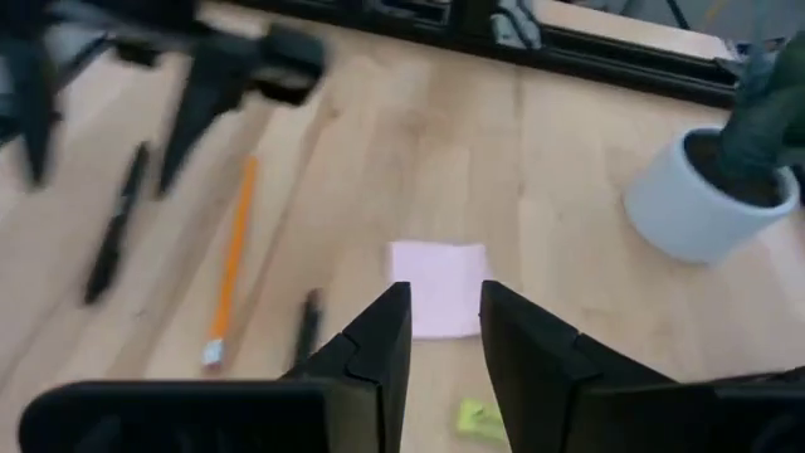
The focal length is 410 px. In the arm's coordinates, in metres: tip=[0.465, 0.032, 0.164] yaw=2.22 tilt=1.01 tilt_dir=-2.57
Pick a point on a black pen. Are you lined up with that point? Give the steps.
Black pen: at (105, 268)
Where the gripper would land if lowered vertically: (386, 428)
Offset right in the image ≈ -0.191 m
Offset up in the image ≈ 0.087 m
Image right, in the arm's axes = (cos(yaw), sin(yaw)) = (cos(2.22), sin(2.22)) = (-0.605, 0.797)
Image up, in the arm's axes = (-sin(yaw), cos(yaw)) = (-0.797, -0.605)
Move = offset right × image right + offset up × image up = -0.191 × (-0.605, 0.797) + 0.087 × (-0.797, -0.605) = (0.046, -0.205) m
Target = tip + move = (0.465, 0.032) + (0.046, -0.205) = (0.511, -0.173) m
Distance to move = √(0.046² + (-0.205)²) = 0.210 m
Lined up (within 0.02 m)? 0.210 ≥ 0.02, so no
